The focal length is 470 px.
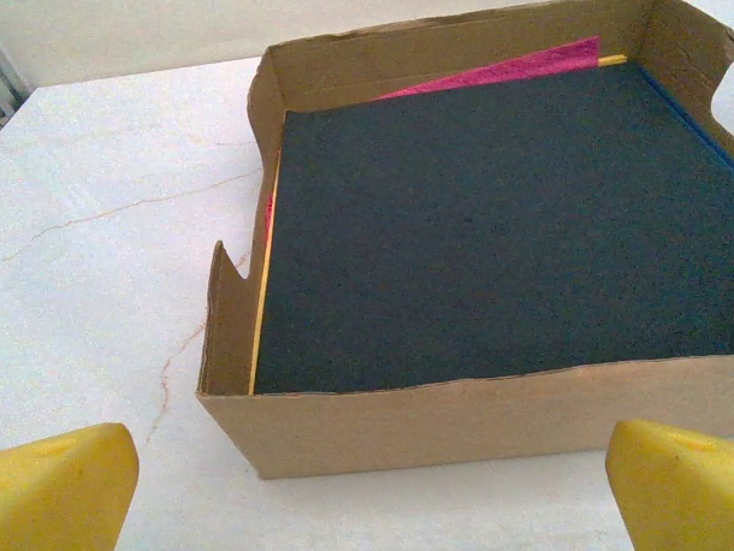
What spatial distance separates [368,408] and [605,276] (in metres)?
0.113

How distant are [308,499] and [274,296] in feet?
0.247

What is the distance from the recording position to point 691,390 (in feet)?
0.383

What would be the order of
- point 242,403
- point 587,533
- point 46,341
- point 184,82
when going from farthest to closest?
point 184,82 > point 46,341 > point 587,533 > point 242,403

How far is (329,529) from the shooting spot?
0.146 metres

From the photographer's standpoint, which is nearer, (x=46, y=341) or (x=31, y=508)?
(x=31, y=508)

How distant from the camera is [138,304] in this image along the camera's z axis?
0.215 meters

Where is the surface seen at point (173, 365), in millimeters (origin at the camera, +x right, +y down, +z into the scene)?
(-79, 37, 192)

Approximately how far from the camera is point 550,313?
6.69 inches

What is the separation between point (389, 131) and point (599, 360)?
15.5 centimetres

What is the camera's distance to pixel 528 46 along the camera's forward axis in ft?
0.853

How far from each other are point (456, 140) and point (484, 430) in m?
0.156

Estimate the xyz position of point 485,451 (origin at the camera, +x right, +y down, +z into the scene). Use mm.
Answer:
(36, 54, 144)

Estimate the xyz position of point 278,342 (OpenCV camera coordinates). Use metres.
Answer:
(-0.033, 0.025, 0.174)

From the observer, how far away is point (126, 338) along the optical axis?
0.204 metres

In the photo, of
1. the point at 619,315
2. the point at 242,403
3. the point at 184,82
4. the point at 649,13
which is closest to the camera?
the point at 242,403

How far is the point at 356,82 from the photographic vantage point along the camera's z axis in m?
0.265

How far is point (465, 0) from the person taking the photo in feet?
1.280

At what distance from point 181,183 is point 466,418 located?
0.221 meters

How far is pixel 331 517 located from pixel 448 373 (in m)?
0.059

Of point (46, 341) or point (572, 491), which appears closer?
point (572, 491)

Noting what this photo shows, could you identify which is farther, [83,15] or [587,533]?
[83,15]

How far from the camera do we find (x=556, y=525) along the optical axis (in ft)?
0.459
